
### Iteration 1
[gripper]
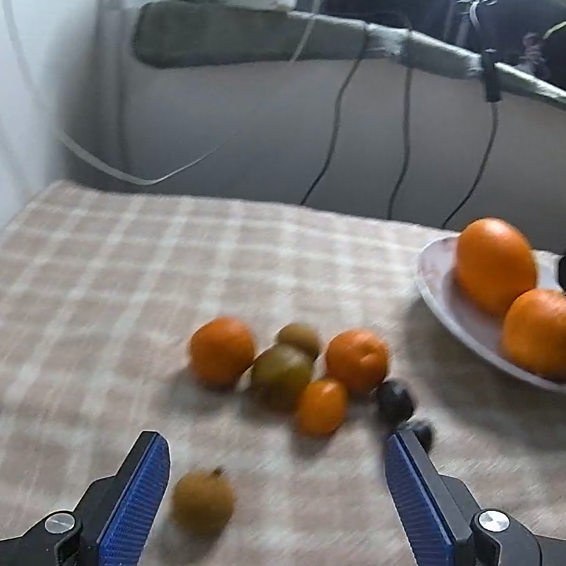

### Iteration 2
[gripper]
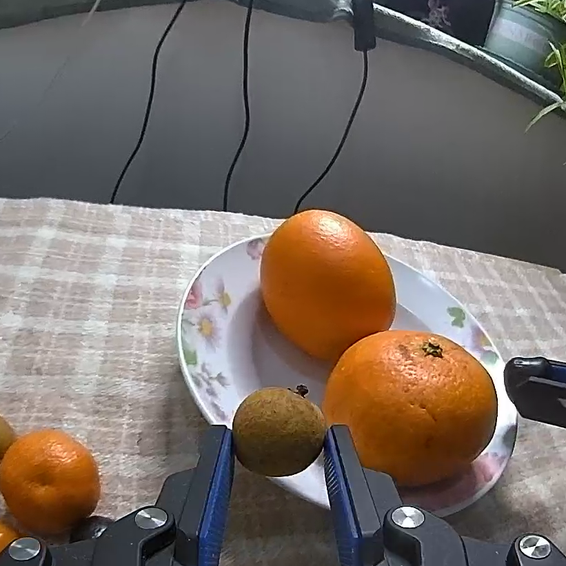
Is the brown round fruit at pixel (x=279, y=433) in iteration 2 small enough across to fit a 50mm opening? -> yes
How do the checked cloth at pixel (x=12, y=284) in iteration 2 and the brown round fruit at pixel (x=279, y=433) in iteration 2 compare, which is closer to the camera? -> the brown round fruit
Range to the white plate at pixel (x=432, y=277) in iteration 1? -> approx. 302mm
